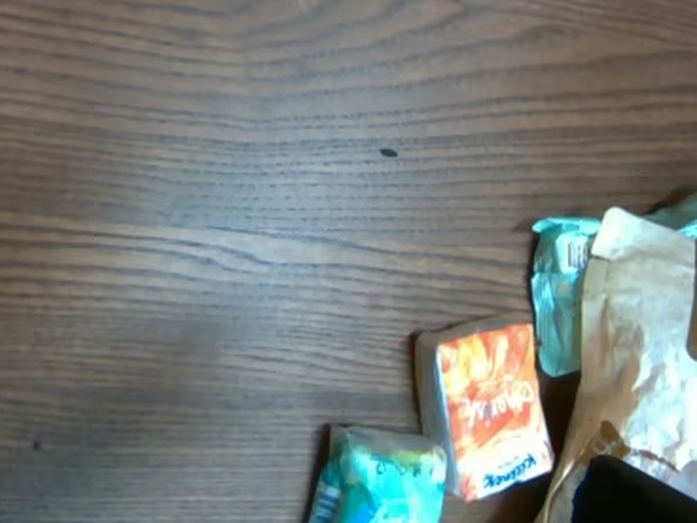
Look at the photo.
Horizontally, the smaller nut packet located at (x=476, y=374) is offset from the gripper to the right.
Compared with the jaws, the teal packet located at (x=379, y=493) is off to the right.
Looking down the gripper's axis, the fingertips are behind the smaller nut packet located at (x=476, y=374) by 6.2 in.
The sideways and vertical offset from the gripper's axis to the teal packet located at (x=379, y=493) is 1.7 in right and 5.0 in down.
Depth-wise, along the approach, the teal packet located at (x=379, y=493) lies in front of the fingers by 4.7 in.
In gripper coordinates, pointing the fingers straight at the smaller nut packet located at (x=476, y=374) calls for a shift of 3.5 in right and 3.7 in down.
